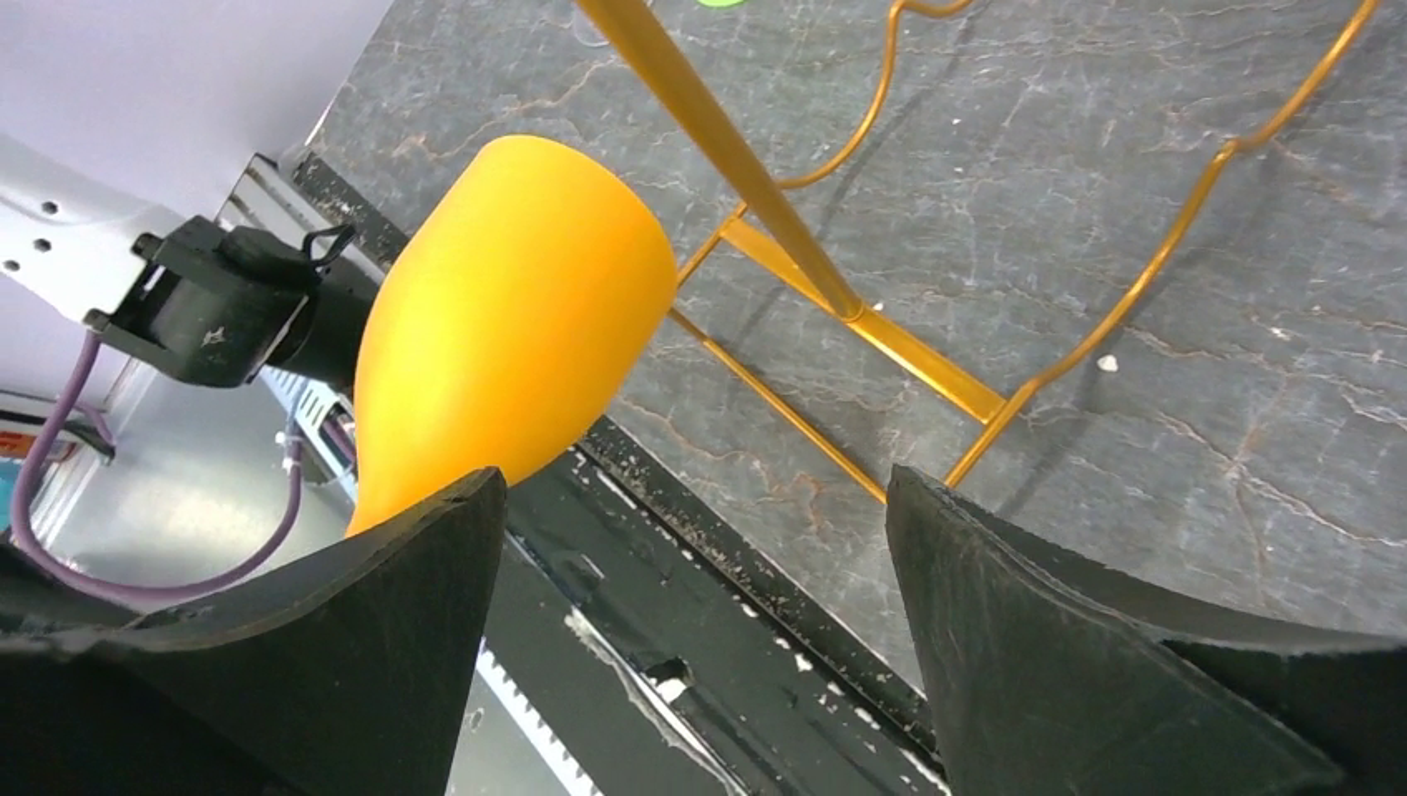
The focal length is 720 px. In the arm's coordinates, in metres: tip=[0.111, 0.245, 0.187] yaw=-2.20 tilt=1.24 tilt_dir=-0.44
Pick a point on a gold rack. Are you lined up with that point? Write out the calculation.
Gold rack: pixel (715, 131)
Where the gripper would land if lowered vertically: (905, 554)
Offset right in the picture ≈ 0.008 m (measured in the arm's xy plane; from this camera angle, the point appears left of the landing spot)
Offset up in the picture ≈ 0.082 m
Picture right, in the arm's axes = (cos(yaw), sin(yaw)) = (cos(-2.20), sin(-2.20)) = (-0.589, -0.808)
Picture up, in the arm's axes = (-sin(yaw), cos(yaw)) = (0.808, -0.589)
Move = offset right × picture right + offset up × picture up = 0.008 × (-0.589, -0.808) + 0.082 × (0.808, -0.589) = (0.062, -0.055) m
Goal = tip + move = (0.111, 0.245) + (0.062, -0.055) = (0.173, 0.190) m
Distance to move = √(0.062² + (-0.055)²) = 0.083 m
Lined up (within 0.02 m)? 0.083 ≥ 0.02, so no
